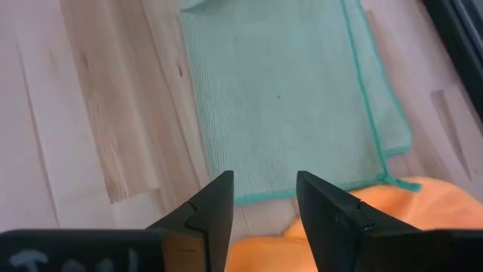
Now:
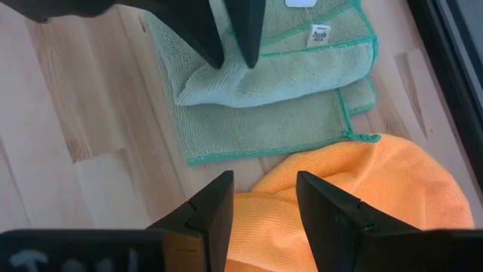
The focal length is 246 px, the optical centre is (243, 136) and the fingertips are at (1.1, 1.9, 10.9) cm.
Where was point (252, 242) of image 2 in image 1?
out of view
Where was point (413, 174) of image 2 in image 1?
[458, 221]
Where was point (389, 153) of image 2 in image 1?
[430, 198]
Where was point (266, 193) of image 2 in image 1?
[299, 238]
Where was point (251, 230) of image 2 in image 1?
out of view
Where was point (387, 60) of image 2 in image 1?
[422, 98]
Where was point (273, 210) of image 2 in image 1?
[303, 256]
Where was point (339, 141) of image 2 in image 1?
[374, 184]
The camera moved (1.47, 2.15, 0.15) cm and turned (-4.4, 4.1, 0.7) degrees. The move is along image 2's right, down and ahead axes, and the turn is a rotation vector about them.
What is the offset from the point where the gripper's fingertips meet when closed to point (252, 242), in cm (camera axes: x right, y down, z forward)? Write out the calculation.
Match in image 1: out of view, so can't triangulate
Estimated depth ≈ 20.1 cm
Right of the camera = (x − centre x) × depth / focal length = (252 − 243) × 20.1 / 246 = 0.7 cm
Down from the camera = (y − centre y) × depth / focal length = (242 − 136) × 20.1 / 246 = 8.7 cm
From the fingertips = (right, down, depth) − fingertips = (0.7, 8.7, 20.1) − (1.1, 1.9, 10.9) = (-0.4, 6.8, 9.2) cm
Between the fingers? no
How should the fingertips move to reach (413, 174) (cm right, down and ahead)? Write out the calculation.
Match in image 1: (458, 221)
Lens distortion: small
With the camera's turn undone = (458, 221) rotated by (4.4, -4.1, -0.7) degrees = (425, 194)
Parallax in y = 194 − 174 = 20 px
Pixels from centre = 194 − 136 = 58 px
Depth = (focal length × move down − pixels from centre × move ahead) / parallax = (246 × 2.15 − 58 × 0.15) / 20 = (528.9 − 8.7) / 20 = 520.2 / 20 = 26.0 cm
Right of the camera ≈ 18.2 cm
Down from the camera ≈ 4.0 cm
From the fingertips = (right, down, depth) − fingertips = (18.2, 4.0, 26.0) − (1.1, 1.9, 10.9) = (17.1, 2.1, 15.1) cm
Between the fingers? no
